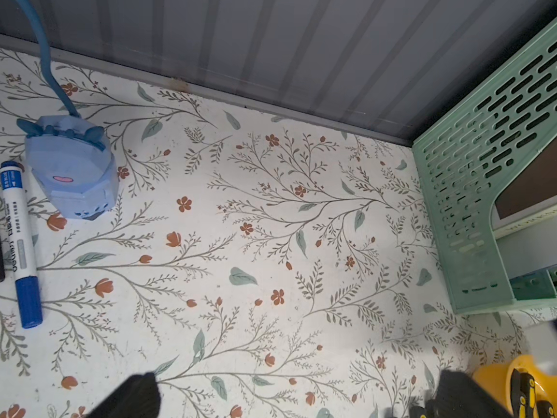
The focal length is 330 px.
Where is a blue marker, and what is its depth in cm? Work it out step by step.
Pixel: (11, 171)
Opposite edges: (8, 161), (33, 326)
Size in the image = √((33 - 8)² + (326 - 161)²) = 167 px
Actual size ≈ 14.0 cm
Depth = focal length · actual size / size in the image = 330 · 14.0 / 167 = 27.7 cm
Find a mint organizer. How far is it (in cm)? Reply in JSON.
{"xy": [482, 143], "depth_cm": 41.4}
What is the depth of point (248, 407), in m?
0.305
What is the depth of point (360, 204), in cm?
44.9
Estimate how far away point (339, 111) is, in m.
0.503
